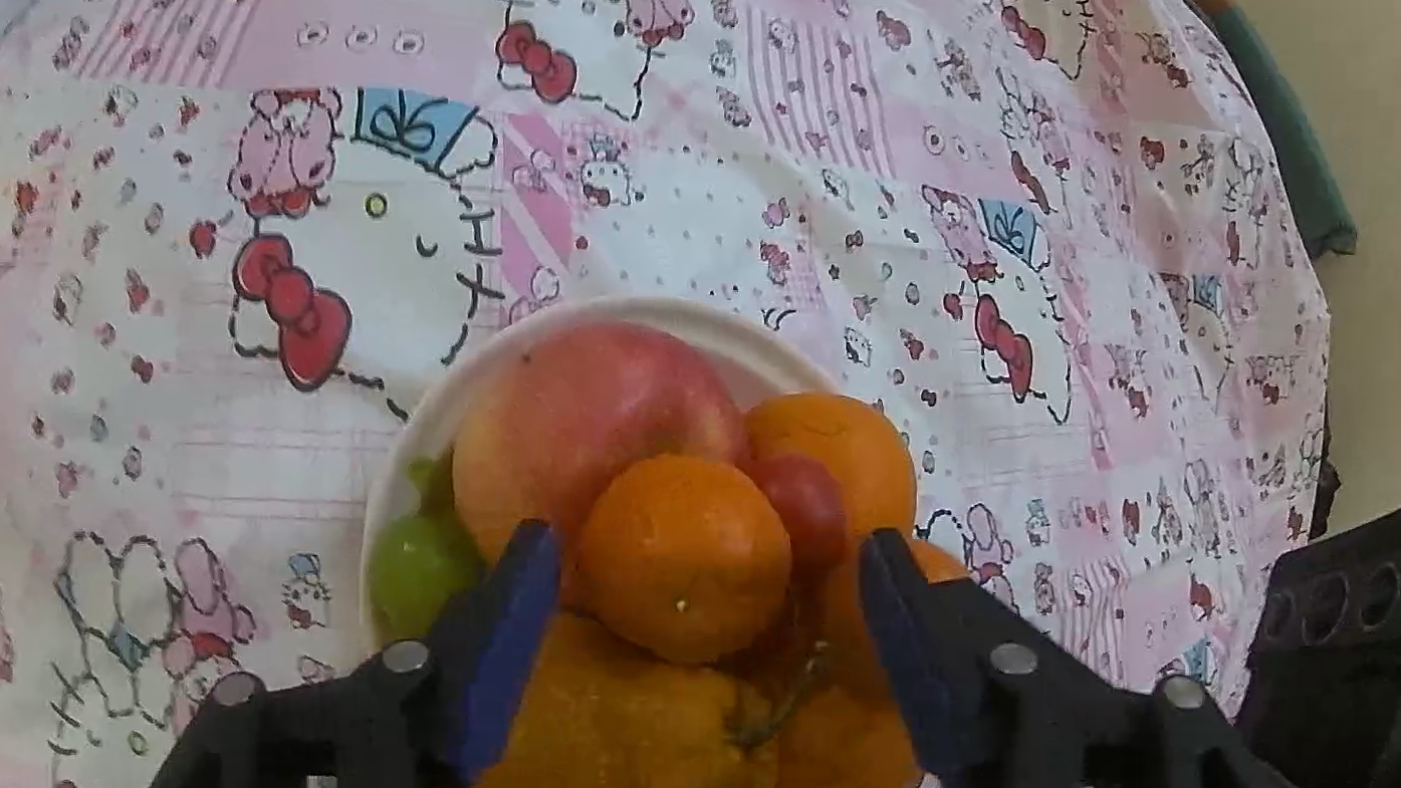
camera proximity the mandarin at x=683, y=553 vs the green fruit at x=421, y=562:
the mandarin
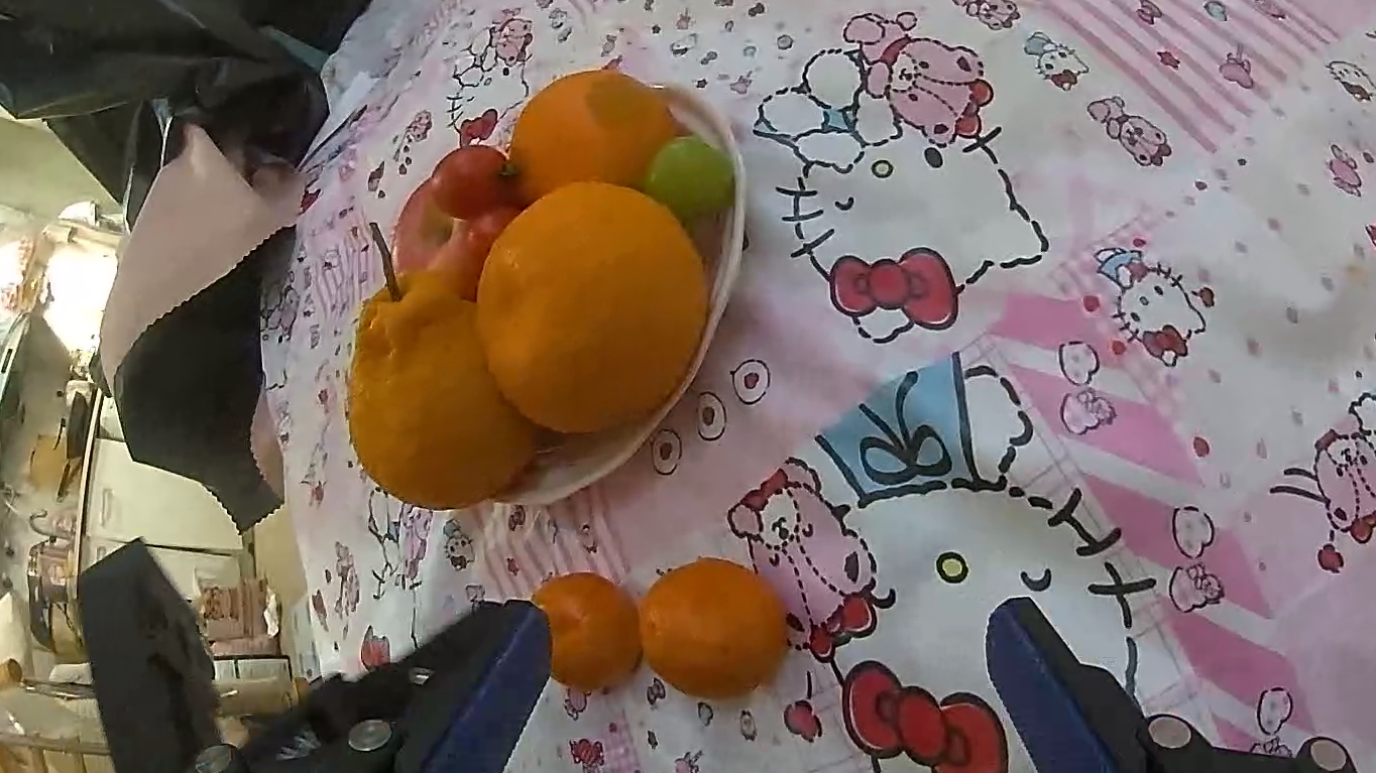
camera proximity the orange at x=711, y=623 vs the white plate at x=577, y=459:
the orange
